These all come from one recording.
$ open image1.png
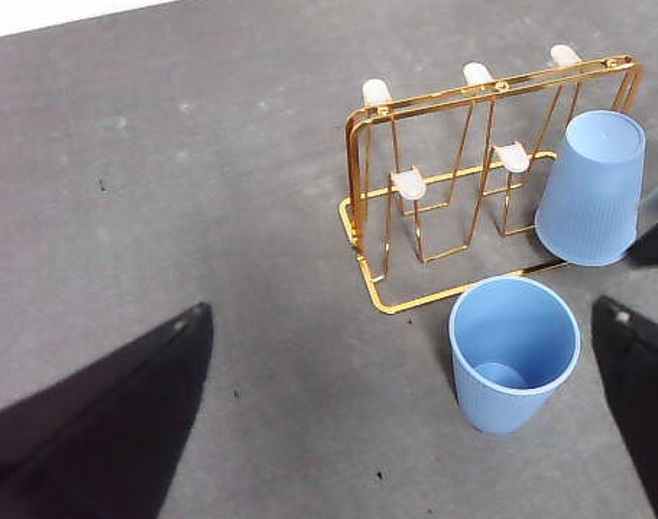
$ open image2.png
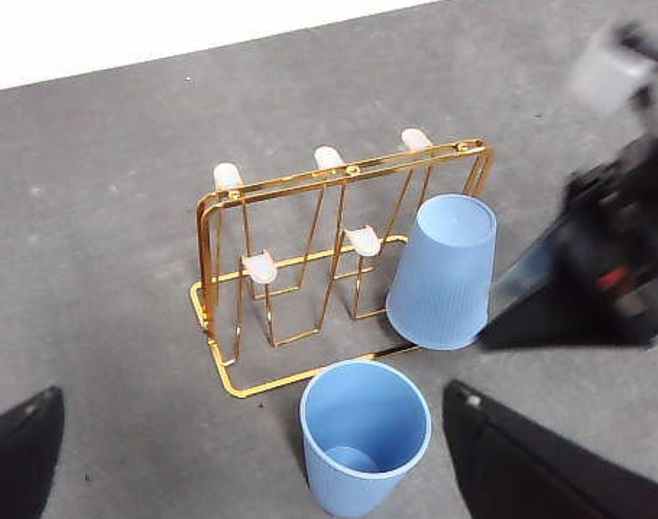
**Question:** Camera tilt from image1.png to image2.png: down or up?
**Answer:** Up.

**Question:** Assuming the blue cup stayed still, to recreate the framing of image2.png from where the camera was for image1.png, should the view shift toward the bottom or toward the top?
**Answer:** Toward the top.

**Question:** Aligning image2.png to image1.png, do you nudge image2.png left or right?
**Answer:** Right.

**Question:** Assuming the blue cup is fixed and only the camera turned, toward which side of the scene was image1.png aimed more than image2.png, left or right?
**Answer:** Left.

